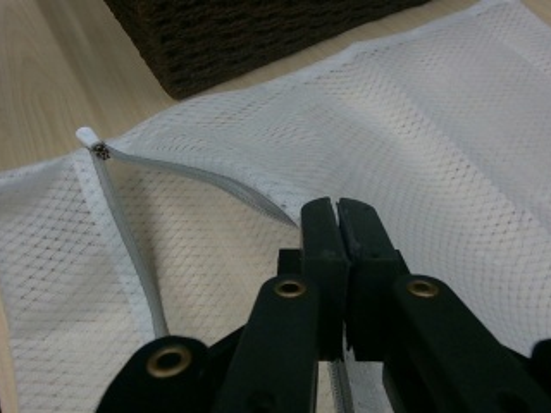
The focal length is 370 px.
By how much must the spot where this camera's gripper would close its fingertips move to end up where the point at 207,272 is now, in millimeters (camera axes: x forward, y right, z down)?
(119, -58, 32)

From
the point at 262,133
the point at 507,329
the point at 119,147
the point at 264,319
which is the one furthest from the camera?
the point at 262,133

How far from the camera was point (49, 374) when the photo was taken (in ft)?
0.68

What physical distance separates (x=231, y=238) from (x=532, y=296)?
18.8 centimetres

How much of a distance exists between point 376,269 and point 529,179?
0.24 meters

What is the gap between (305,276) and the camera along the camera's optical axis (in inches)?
3.18

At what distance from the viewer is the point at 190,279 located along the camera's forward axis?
0.23 meters

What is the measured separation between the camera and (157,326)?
0.689ft

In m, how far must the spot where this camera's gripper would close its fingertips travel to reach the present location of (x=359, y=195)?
0.15

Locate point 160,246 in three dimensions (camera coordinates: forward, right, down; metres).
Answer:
(0.240, -0.071, 0.025)

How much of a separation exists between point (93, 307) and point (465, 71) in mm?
330

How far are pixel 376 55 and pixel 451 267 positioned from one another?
192 millimetres

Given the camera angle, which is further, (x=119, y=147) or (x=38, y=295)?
(x=119, y=147)

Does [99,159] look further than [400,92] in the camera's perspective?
No

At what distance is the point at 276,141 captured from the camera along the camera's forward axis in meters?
0.28

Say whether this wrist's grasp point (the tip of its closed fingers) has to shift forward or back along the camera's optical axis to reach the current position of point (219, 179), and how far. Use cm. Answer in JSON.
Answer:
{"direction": "forward", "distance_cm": 10.5}

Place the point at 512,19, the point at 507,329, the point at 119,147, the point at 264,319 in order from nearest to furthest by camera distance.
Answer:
the point at 264,319 < the point at 507,329 < the point at 119,147 < the point at 512,19

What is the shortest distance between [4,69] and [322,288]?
1.220 feet

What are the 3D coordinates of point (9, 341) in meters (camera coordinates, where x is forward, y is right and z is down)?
(0.217, -0.147, 0.075)

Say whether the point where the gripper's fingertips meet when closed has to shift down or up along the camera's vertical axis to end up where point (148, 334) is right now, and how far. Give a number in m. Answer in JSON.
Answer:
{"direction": "down", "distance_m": 0.061}

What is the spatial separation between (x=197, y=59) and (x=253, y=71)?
2.18 inches

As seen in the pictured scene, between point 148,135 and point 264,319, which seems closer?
point 264,319

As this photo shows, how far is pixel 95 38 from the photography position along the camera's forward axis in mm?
351

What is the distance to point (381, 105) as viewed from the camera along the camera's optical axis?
0.952 feet

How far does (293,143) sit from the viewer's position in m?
0.28

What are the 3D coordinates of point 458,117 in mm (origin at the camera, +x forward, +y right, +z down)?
(284, 145, -70)

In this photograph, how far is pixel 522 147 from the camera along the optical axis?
269 millimetres
